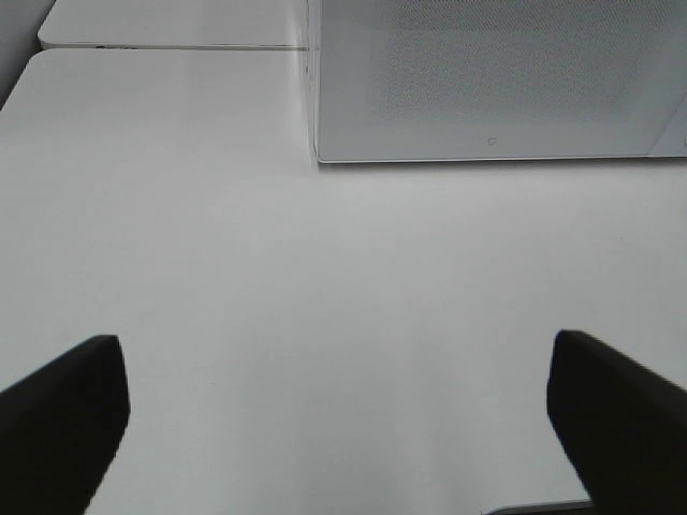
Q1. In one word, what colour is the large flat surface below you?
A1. White

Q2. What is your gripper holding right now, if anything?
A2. Nothing

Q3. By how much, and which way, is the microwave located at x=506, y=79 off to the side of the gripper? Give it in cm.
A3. right by 14.9cm

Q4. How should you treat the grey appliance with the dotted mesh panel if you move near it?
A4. Approach slowly and avoid bumping its front

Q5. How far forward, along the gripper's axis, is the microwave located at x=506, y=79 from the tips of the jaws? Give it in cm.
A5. 38.0cm

